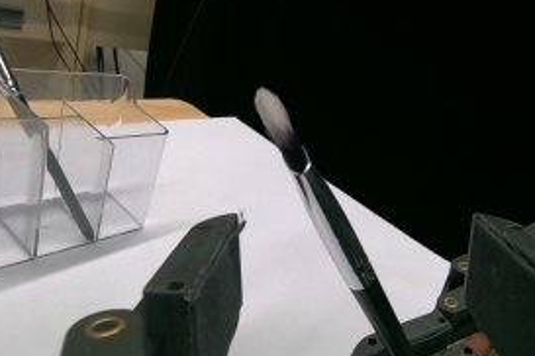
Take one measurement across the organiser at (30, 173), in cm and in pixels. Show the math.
True size ~ 11.5 cm
Edges: (30, 71), (30, 259)
Size in the image = 259 - 71 = 188 px
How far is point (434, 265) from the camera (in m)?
0.466
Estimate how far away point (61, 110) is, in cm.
28.0
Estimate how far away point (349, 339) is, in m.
0.321
